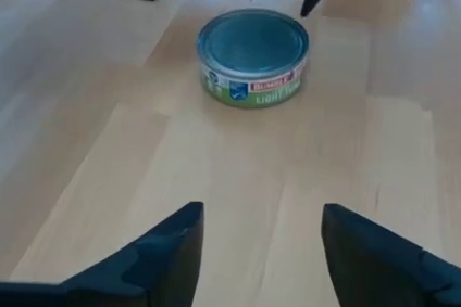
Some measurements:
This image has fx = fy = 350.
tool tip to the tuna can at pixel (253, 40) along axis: 18.2cm.
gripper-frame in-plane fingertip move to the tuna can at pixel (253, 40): 0.9cm to the right and 4.9cm up.
